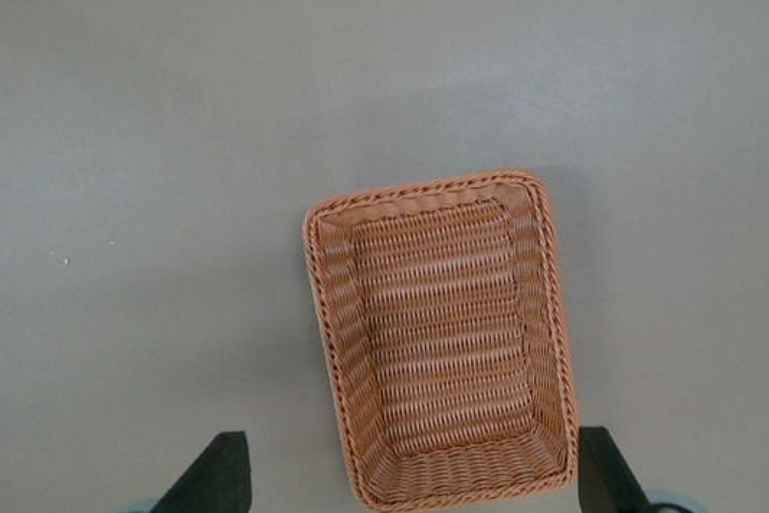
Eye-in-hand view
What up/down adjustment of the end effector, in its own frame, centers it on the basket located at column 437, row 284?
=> 1.7 inches down
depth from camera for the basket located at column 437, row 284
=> 23.9 inches
